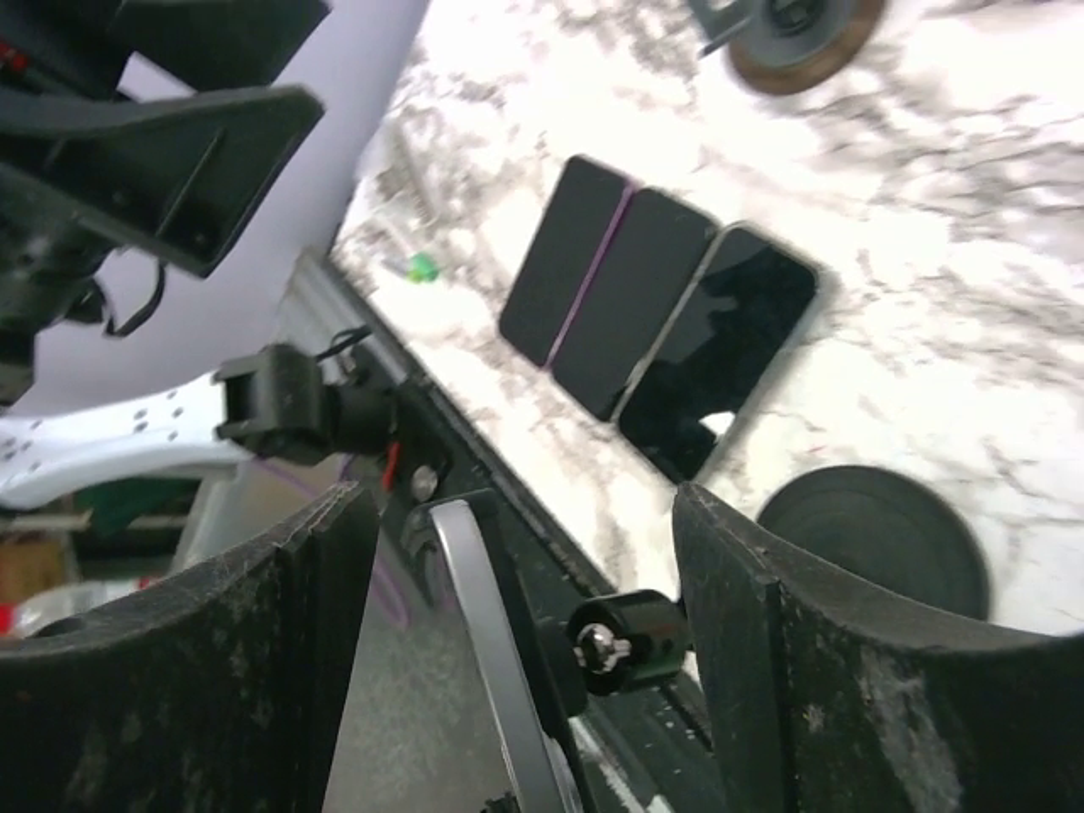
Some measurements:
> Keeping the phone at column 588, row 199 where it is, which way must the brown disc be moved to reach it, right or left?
left
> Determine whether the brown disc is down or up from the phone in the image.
up
